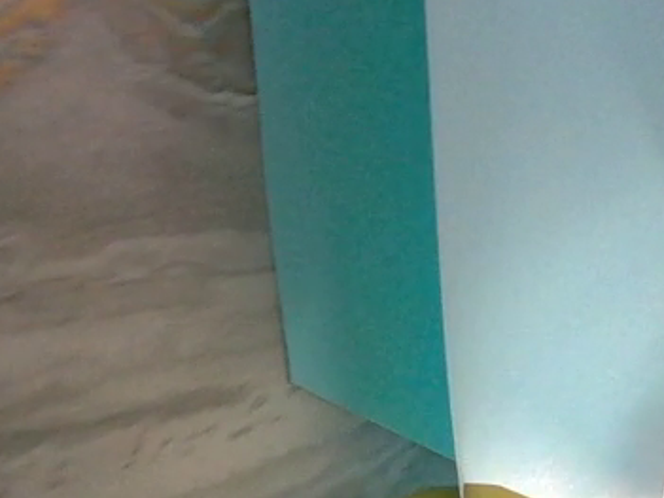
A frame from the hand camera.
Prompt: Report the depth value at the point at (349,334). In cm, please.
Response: 9 centimeters.

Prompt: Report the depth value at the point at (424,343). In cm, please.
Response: 8 centimeters.

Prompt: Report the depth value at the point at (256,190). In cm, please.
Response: 8 centimeters.

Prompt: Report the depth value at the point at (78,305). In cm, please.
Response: 8 centimeters.

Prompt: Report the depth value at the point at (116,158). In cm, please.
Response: 7 centimeters.

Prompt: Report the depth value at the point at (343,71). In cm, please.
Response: 7 centimeters.

